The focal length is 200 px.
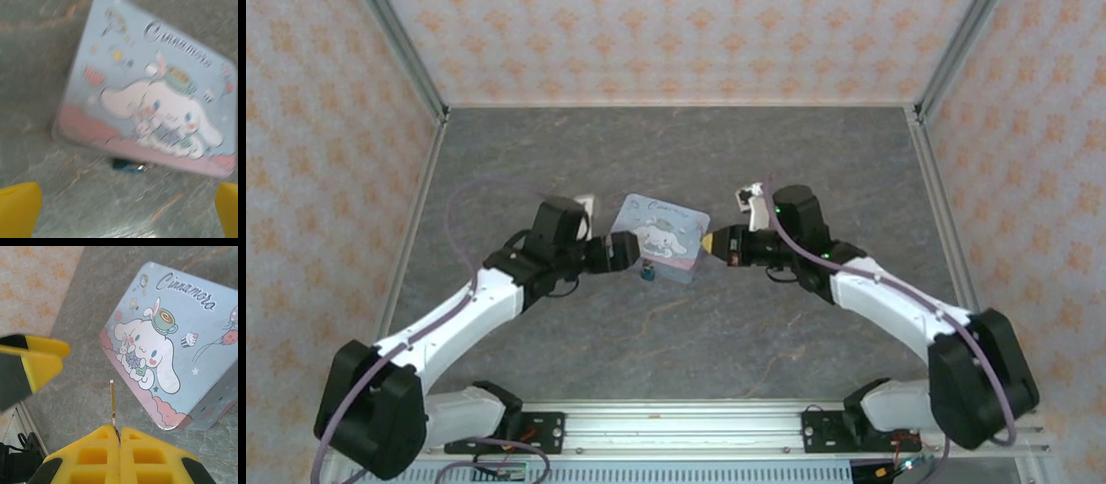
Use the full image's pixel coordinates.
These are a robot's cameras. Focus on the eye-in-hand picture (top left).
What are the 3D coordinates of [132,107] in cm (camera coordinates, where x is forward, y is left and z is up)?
(15.2, -1.1, 0.9)

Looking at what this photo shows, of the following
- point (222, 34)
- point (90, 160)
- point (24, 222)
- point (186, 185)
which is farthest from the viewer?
point (222, 34)

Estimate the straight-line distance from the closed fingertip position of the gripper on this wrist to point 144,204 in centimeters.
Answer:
14.7

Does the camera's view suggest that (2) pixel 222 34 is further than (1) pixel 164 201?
Yes

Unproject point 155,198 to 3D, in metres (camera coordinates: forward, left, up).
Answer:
(0.231, -0.044, -0.096)

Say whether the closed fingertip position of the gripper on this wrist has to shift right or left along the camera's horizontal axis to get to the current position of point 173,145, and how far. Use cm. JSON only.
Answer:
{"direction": "right", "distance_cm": 4.2}

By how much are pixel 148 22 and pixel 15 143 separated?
0.539ft

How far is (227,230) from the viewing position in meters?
0.084

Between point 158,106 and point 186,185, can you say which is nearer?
point 158,106

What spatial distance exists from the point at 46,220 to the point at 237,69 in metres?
0.377

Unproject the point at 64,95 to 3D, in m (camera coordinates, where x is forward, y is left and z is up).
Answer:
(0.133, 0.037, 0.016)

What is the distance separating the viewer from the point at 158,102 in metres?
0.164

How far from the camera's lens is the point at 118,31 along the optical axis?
0.159 meters

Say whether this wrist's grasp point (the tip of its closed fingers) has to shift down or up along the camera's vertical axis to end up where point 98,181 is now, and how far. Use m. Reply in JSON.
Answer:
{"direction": "down", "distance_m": 0.031}

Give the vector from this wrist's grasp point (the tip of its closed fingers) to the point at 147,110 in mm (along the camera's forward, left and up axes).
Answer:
(64, -19, 42)

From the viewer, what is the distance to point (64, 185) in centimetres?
19.2

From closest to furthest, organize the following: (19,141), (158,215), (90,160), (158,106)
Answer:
(158,106) → (19,141) → (90,160) → (158,215)

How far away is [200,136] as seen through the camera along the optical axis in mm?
177

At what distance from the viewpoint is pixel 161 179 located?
0.239 meters

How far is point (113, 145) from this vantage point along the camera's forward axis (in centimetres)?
14.0

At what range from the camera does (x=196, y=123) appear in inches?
6.98

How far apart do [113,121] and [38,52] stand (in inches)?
4.81

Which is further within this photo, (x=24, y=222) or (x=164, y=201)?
(x=164, y=201)

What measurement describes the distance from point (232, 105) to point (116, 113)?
137mm

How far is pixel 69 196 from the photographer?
0.630 ft

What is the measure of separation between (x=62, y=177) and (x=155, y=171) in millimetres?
110

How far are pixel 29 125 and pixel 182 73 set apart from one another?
15.4 cm
